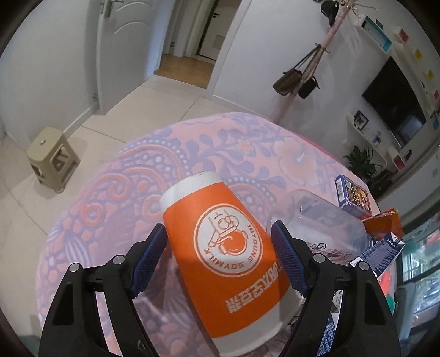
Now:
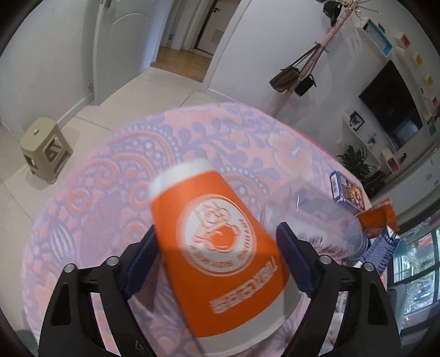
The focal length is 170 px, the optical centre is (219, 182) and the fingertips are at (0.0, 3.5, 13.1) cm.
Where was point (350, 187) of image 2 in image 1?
[355, 190]
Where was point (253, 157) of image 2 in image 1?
[259, 166]
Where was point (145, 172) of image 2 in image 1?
[156, 185]
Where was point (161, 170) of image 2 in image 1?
[171, 183]
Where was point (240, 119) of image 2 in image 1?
[246, 128]
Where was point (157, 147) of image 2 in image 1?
[166, 161]
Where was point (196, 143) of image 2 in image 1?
[203, 155]
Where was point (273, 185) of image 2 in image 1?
[279, 192]
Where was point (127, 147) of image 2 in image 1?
[137, 161]
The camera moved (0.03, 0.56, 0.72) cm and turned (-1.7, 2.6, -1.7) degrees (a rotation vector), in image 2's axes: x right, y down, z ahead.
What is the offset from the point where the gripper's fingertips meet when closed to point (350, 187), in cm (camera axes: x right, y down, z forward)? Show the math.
Match in image 1: (355, 190)
Lens distortion: too large to triangulate
Depth ≈ 23.5 cm
Right of the camera ≈ 23.1 cm
Down from the camera ≈ 0.9 cm
From the fingertips = (right, down, depth) - fingertips = (23.1, 0.9, 23.5) - (0.0, 3.5, 13.1) = (23.1, -2.6, 10.4) cm
Would closing now pinch that exact spot? no
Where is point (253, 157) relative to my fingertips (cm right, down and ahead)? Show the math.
Match in image 1: (259, 166)
Lens distortion: small
With the camera's turn undone = (259, 166) rotated by (1.7, -2.6, 1.7) degrees = (252, 162)
Shift in y = 162 - 157 = 5 px, too small to triangulate
Depth ≈ 20.5 cm
Right of the camera = (x - centre x) * depth / focal length = (253 - 219) * 20.5 / 170 = 4.1 cm
Down from the camera = (y - centre y) * depth / focal length = (157 - 182) * 20.5 / 170 = -3.0 cm
From the fingertips = (right, down, depth) - fingertips = (4.1, -3.0, 20.5) - (0.0, 3.5, 13.1) = (4.1, -6.5, 7.4) cm
Would closing now pinch that exact spot? no
